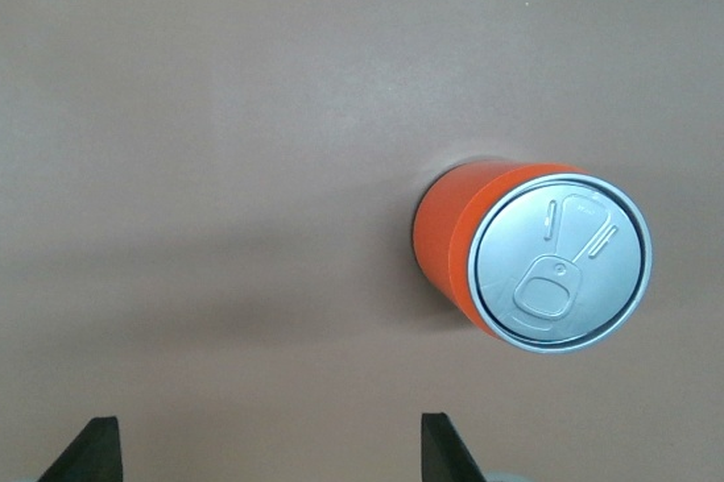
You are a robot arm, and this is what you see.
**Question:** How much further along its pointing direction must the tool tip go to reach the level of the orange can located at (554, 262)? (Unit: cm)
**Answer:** 29.1 centimetres.

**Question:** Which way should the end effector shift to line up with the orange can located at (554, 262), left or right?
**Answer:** Right.

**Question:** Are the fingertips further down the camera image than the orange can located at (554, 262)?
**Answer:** Yes.

